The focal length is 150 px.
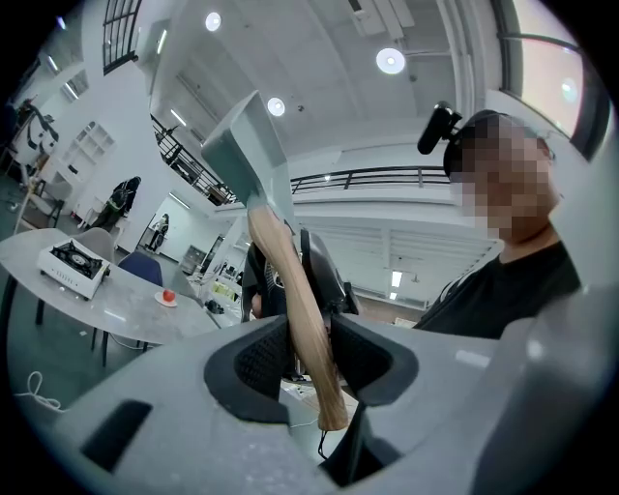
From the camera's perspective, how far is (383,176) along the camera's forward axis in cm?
218.9

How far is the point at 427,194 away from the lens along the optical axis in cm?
142.4

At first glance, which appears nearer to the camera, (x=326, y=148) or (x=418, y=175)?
(x=418, y=175)

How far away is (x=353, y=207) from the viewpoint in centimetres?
201.9

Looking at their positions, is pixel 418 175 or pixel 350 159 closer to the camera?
pixel 418 175

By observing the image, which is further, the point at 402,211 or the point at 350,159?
the point at 350,159

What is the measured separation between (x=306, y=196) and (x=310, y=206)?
0.217 metres

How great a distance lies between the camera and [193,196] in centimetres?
417.3

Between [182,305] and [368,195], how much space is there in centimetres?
222.8

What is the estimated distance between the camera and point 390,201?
1.747m

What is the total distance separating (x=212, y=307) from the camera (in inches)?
107.52

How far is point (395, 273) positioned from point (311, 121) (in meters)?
4.455

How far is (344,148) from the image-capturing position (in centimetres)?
333.8

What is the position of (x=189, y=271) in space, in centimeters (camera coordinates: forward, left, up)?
(510.1, 505.6, -105.1)

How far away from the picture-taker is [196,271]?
17.572 feet

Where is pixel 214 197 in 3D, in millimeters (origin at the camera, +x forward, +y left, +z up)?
(5088, 3795, 1939)

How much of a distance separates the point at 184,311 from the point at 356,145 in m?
4.242

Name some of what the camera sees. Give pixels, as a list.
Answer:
- stove (73, 264)
